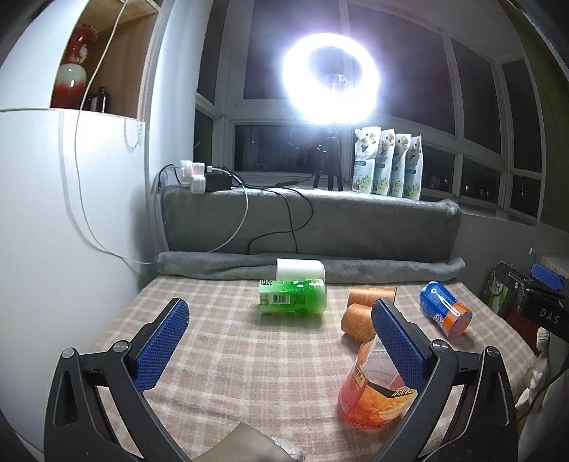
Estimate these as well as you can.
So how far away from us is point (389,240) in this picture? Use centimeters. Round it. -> 51 centimeters.
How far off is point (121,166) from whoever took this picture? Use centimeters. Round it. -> 38 centimeters.
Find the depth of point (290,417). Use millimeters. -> 190 millimeters.
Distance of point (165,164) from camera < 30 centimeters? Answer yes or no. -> No.
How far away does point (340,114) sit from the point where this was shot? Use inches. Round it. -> 20 inches.
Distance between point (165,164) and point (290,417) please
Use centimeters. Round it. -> 67 centimeters.
